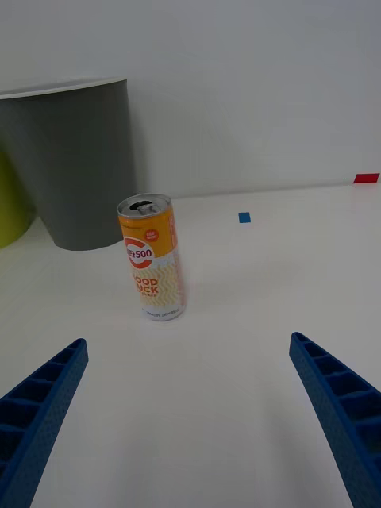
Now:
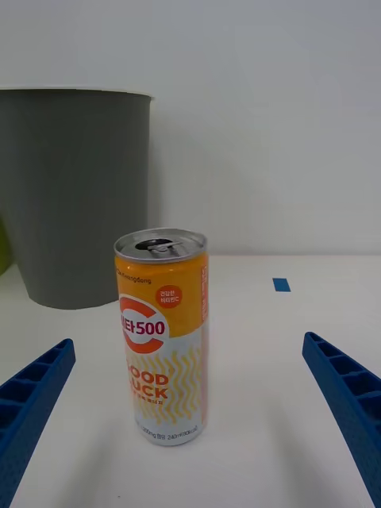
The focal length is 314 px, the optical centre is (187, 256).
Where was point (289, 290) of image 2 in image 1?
[249, 221]
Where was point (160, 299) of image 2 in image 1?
[147, 237]
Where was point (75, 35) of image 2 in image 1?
[52, 15]
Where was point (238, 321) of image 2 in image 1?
[209, 247]
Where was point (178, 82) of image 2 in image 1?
[148, 52]
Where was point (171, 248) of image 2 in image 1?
[150, 207]
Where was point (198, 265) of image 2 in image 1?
[166, 216]
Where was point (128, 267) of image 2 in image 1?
[127, 221]
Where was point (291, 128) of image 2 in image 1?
[248, 84]
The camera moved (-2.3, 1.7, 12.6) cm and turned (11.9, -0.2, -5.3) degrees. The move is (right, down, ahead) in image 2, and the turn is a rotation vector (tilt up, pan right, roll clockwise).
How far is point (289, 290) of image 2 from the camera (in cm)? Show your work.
Same point in image 1: (249, 221)
Lens distortion: small
With the camera's turn undone = (249, 221) rotated by (-11.9, 0.2, 5.3) degrees = (250, 292)
Parallax in x = 250 - 289 = -39 px
Pixels from centre = 250 - 187 = 63 px
Depth = (focal length * move right - pixels from centre * move ahead) / parallax = (314 * (-2.3) - 63 * 12.6) / (-39) = (-722.2 - 793.8) / (-39) = -1516 / (-39) = 38.9 cm
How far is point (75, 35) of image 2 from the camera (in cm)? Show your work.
Same point in image 1: (52, 15)
Lens distortion: too large to triangulate
Depth by eye: about 41.5 cm
